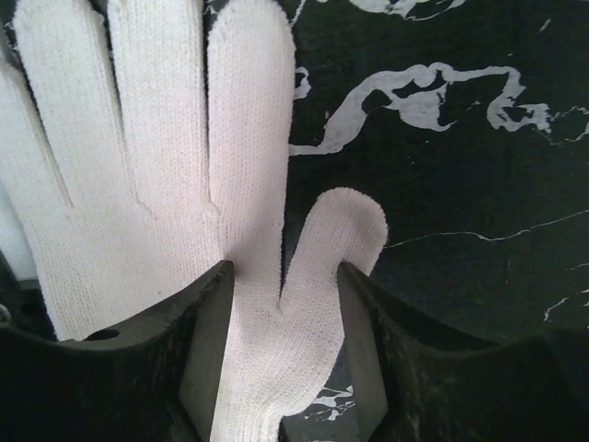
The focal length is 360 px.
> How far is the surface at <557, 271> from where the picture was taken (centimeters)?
14.5 cm
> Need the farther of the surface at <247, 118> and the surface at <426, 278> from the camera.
the surface at <426, 278>
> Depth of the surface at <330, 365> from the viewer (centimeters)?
15.8 cm
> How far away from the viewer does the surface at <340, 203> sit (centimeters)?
13.4 cm
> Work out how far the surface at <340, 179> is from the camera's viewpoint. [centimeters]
13.7 cm
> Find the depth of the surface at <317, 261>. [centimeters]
14.3 cm
